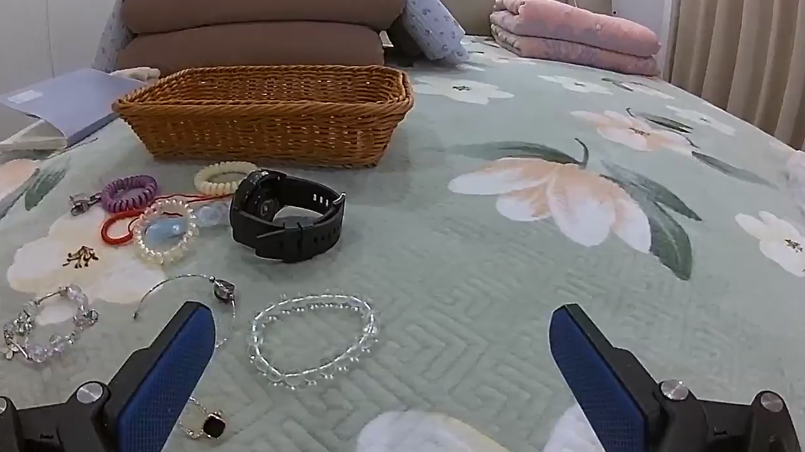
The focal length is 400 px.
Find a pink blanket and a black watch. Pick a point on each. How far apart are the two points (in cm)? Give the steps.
Pink blanket: at (519, 14), depth ~ 127.7 cm
Black watch: at (265, 191), depth ~ 24.9 cm
Gap in the image plane ~ 84.1 cm
Depth gap = 127.7 - 24.9 = 102.8 cm
Distance = sqrt(gap in the image plane**2 + depth gap**2) = sqrt(84.1**2 + 102.8**2) = 132.8 cm
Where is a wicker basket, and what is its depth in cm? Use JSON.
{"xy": [291, 114], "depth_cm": 30.5}
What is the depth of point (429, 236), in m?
0.26
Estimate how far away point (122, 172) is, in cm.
33.3
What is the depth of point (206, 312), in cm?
10.5
